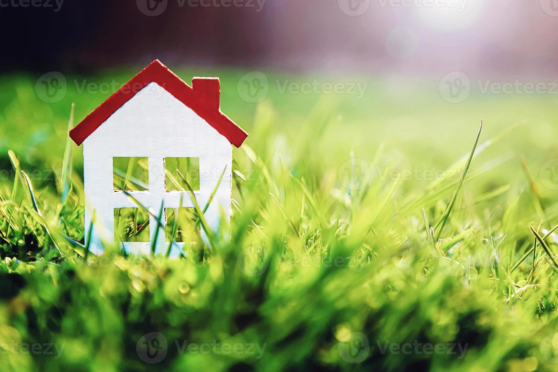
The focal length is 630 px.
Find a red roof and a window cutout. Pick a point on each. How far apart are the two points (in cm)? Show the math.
Red roof: at (177, 88), depth ~ 31.8 cm
Window cutout: at (182, 173), depth ~ 40.6 cm
Gap in the image plane ~ 4.2 cm
Depth gap = 40.6 - 31.8 = 8.8 cm
Total distance = sqrt(gap in the image plane**2 + depth gap**2) = sqrt(4.2**2 + 8.8**2) = 9.8 cm
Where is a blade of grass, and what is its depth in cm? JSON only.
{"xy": [457, 189], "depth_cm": 31.0}
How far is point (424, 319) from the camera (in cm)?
26.2
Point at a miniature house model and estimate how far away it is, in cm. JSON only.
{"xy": [156, 139], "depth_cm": 32.4}
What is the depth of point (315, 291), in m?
0.257
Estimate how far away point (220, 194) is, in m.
0.321
